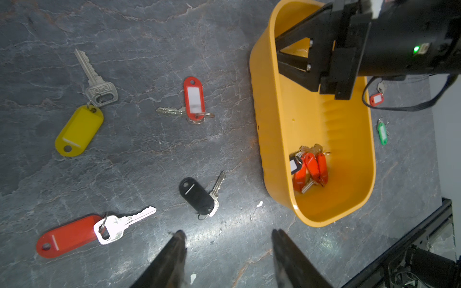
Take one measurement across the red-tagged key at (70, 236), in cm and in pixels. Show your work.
Physical span ~ 2.2 cm
Edges: (65, 225), (75, 248)
Span in the image = sqrt((75 - 65)**2 + (248 - 225)**2) = 25 px
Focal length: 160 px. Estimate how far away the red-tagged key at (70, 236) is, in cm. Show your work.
Distance from the camera = focal length * physical span / span in the image = 160 * 2.2 / 25 = 14.1 cm
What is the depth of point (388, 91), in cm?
37.9
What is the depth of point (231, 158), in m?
0.21
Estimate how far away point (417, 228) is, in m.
0.41
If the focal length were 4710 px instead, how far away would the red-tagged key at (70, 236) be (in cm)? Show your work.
Distance from the camera = focal length * physical span / span in the image = 4710 * 2.2 / 25 = 414.5 cm
